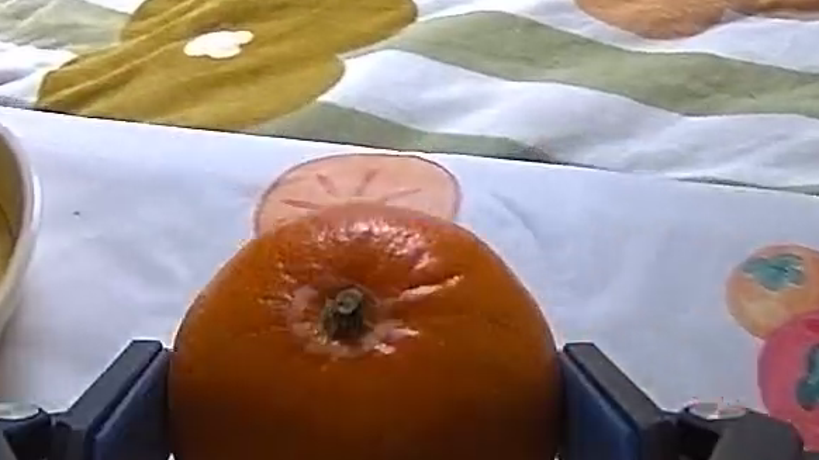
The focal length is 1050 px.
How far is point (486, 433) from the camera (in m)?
0.117
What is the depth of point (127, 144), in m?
0.472
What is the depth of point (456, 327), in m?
0.121
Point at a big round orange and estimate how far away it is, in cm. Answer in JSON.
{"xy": [359, 376], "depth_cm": 11.7}
